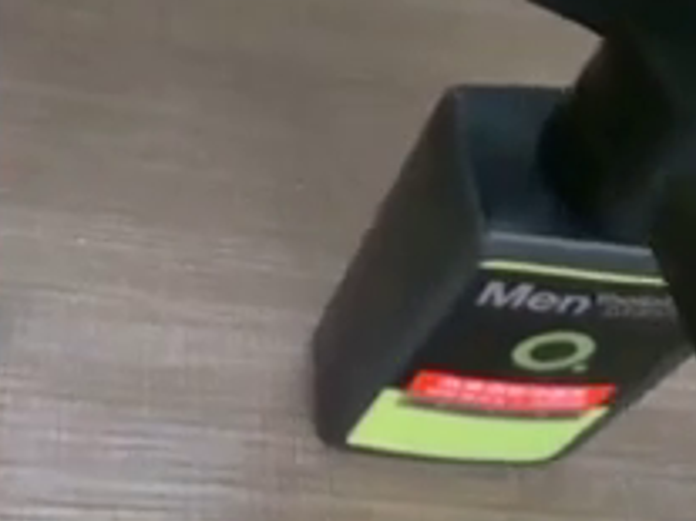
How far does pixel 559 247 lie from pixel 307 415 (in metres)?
0.101

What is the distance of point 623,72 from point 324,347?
115mm

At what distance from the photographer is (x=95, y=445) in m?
0.253

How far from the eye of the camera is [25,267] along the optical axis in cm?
27.0

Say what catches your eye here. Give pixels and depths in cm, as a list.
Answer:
- black pump bottle (553, 253): 19.5 cm

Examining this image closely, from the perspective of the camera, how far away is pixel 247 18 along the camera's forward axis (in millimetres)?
338

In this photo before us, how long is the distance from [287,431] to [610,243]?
4.11 inches

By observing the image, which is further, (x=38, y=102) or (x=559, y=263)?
(x=38, y=102)

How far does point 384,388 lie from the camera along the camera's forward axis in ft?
0.788

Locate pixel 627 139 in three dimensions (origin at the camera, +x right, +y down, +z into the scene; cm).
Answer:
(4.2, -1.9, 18.3)

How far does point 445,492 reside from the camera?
10.72 inches

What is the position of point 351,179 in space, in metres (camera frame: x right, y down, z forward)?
(0.000, -0.023, 0.317)

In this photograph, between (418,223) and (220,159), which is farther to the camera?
(220,159)

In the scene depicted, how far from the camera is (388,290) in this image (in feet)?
0.764

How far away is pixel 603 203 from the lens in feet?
0.629

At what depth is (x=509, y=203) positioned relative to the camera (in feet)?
0.640

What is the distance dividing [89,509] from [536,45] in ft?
0.694
